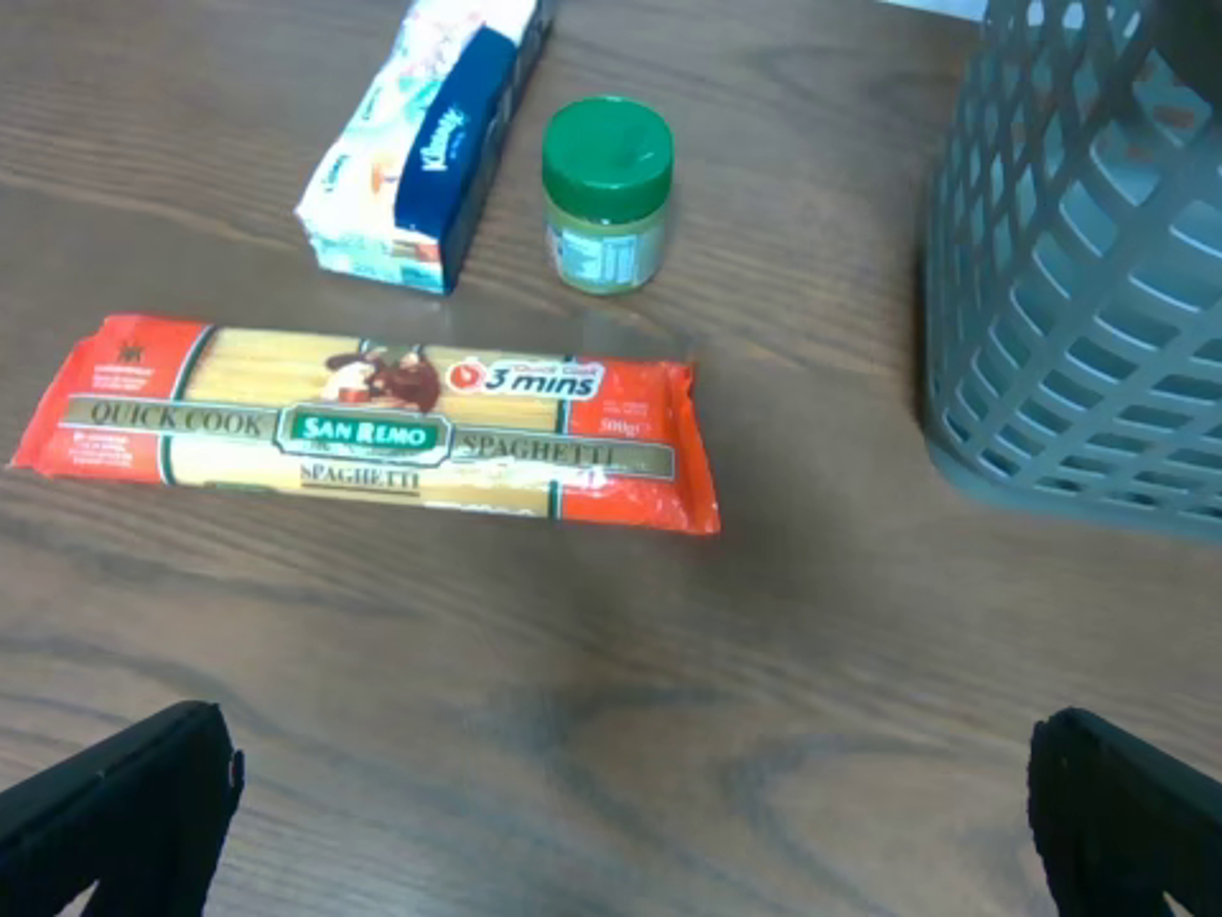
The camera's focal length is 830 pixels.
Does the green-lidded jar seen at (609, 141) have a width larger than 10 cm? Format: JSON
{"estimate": false}
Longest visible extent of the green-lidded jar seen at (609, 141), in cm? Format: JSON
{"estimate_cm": 9.9}
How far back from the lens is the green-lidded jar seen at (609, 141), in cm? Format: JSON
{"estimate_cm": 40.2}
